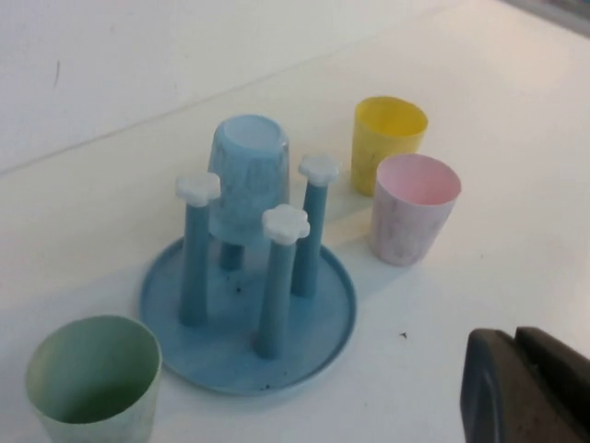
Looking through the camera, point 170,35 is about 65.9cm away.
Seen from the camera, point 453,256 lies at a depth of 57.0cm.
The cup stand at 247,305 sits 49.7cm from the camera.
Taking depth into account, point 166,418 and the cup stand at 247,305 are 12.3cm apart.
The real-world distance between point 170,35 and point 161,128 is approximately 11.0cm.
Measured from the camera, point 166,418 is 41.1cm away.
Point 209,324 lies at roughly 47.7cm from the camera.
